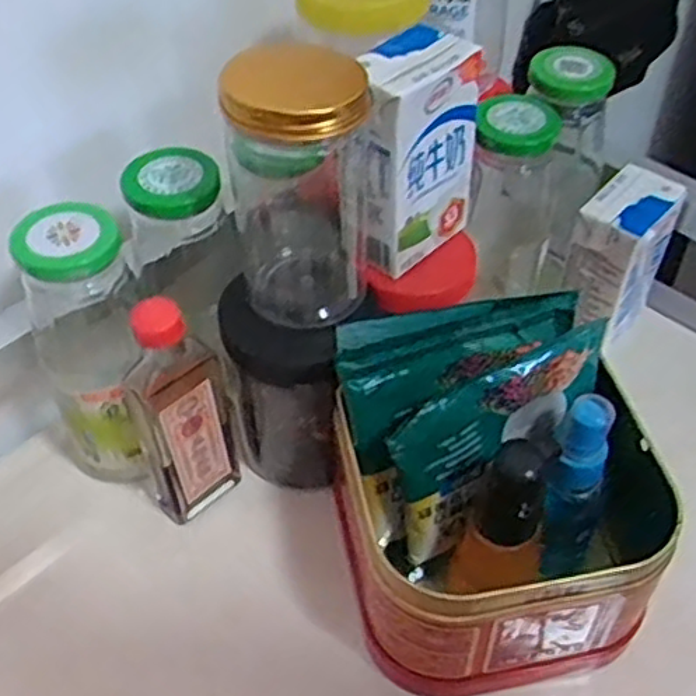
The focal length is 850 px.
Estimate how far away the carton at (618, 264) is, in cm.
54.5
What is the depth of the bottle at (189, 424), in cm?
44.3
